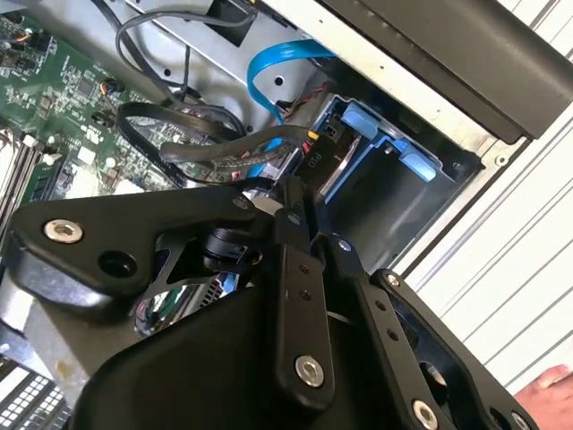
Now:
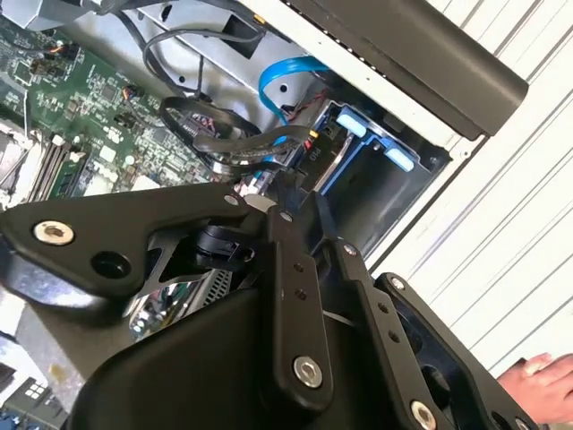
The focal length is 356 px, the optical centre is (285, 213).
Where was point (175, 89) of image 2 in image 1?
[160, 83]
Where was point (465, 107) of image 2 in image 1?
[503, 102]
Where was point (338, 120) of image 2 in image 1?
[343, 118]
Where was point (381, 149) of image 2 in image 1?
[394, 153]
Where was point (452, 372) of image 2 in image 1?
on the gripper
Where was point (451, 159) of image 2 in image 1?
[483, 167]
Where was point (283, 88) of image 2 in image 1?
[278, 80]
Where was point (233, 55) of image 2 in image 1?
[220, 42]
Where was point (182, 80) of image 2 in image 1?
[167, 73]
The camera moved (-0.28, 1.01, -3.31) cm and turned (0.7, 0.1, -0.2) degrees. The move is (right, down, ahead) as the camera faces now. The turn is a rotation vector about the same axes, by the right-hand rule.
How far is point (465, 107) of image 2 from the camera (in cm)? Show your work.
Same point in image 1: (503, 102)
Lens distortion: small
Without the rotation = (503, 102) rotated by (-0.7, -0.1, 0.2) degrees = (502, 108)
Parallax in x = 502 − 465 = 37 px
Pixels from centre = 502 − 285 = 217 px
Depth = (focal length × move right − pixels from centre × move ahead) / parallax = (356 × (-0.28) − 217 × (-3.31)) / 37 = (-99.68 − (-718.27)) / 37 = 618.59 / 37 = 16.7 cm
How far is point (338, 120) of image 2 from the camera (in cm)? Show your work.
Same point in image 1: (343, 118)
Lens distortion: small
Without the rotation = (343, 118) rotated by (-0.7, -0.1, 0.2) degrees = (343, 123)
Parallax in x = 343 − 338 = 5 px, too small to triangulate
Estimated depth ≈ 18.5 cm
